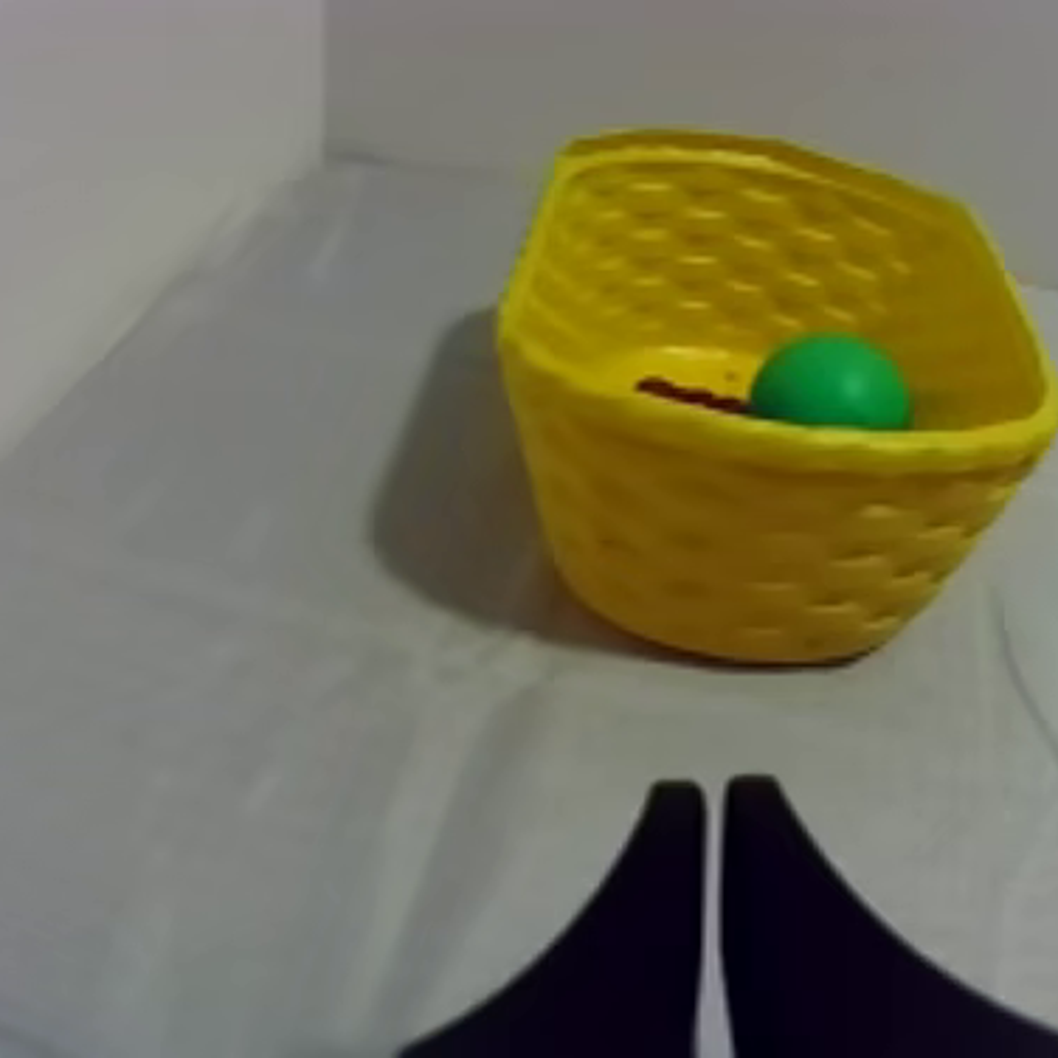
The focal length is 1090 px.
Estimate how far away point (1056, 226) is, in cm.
63.1
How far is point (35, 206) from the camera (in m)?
0.423
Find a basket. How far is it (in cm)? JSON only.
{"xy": [758, 538], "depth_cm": 32.7}
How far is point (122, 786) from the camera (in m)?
0.316
